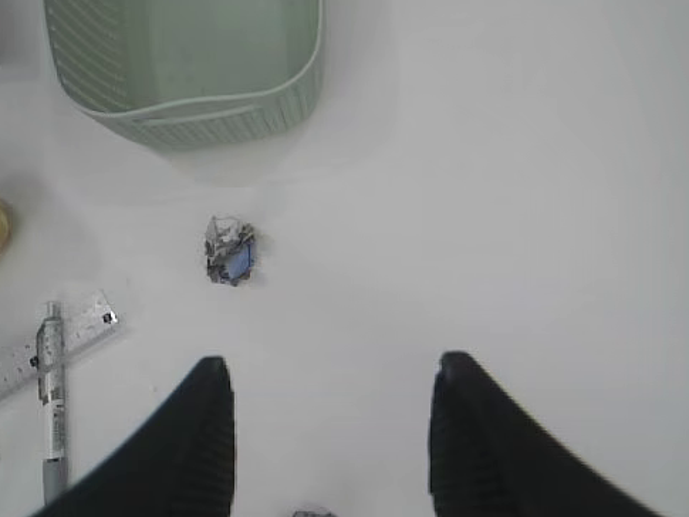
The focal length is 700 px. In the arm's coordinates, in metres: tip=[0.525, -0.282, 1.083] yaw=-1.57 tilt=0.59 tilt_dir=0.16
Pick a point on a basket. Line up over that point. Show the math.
Basket: at (186, 17)
Going straight down, the gripper lands at: (371, 346)
Gap right in the image ≈ -0.125 m
Gap up in the image ≈ 0.226 m
Image right, in the arm's axes = (cos(yaw), sin(yaw)) = (cos(-1.57), sin(-1.57)) = (0.001, -1.000)
Image up, in the arm's axes = (-sin(yaw), cos(yaw)) = (1.000, 0.001)
Move = gap right × image right + gap up × image up = -0.125 × (0.001, -1.000) + 0.226 × (1.000, 0.001) = (0.226, 0.125) m
Target = tip + move = (0.525, -0.282) + (0.226, 0.125) = (0.751, -0.157) m
Distance to move = √(0.226² + 0.125²) = 0.258 m
Already lined up (within 0.02 m)? 0.258 ≥ 0.02, so no
